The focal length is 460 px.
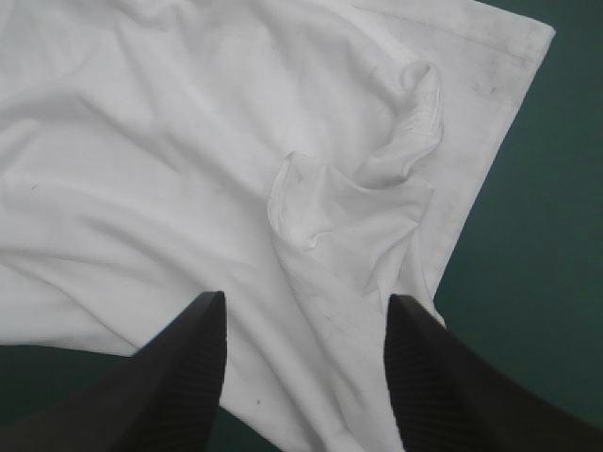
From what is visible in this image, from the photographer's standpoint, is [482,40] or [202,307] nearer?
[202,307]

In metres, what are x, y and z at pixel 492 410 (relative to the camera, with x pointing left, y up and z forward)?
(-0.029, -0.031, 0.071)

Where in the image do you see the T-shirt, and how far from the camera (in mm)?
(140, 141), 321 mm

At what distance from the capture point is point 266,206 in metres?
0.302

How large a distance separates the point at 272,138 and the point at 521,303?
18.1cm

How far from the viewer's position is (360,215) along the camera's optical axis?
11.00 inches

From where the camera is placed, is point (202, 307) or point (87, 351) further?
point (87, 351)

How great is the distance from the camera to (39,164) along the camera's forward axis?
336 millimetres

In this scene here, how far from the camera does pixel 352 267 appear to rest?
276mm

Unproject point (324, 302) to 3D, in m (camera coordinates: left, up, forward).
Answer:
(-0.013, -0.055, 0.258)

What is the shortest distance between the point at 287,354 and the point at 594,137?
0.222 m

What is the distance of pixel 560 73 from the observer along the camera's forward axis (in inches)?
10.74

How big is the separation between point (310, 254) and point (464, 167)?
0.347ft

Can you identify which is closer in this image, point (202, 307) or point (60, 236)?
point (202, 307)

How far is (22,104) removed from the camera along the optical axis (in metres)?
0.338

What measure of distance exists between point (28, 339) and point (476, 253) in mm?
311

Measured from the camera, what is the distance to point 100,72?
12.86 inches

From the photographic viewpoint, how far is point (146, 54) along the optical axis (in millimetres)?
319
